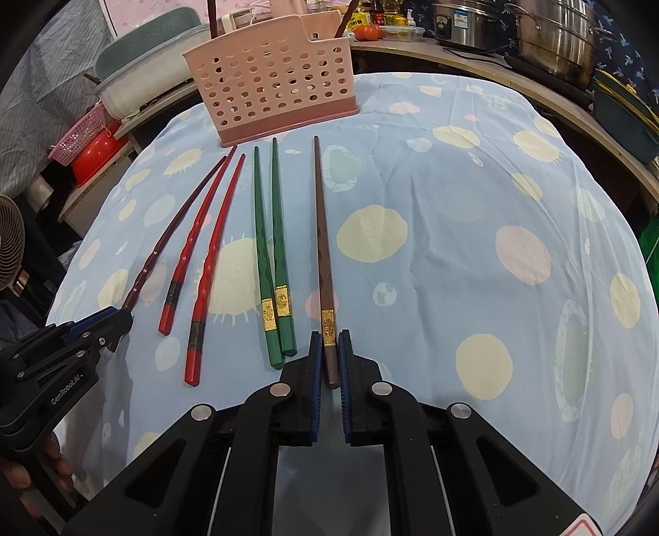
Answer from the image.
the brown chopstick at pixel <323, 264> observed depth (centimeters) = 15.4
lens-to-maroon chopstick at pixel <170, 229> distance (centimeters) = 20.4
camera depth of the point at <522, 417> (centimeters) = 8.6
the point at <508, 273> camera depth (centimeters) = 13.0
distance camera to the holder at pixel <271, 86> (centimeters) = 22.4
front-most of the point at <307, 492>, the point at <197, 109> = point at <307, 492>
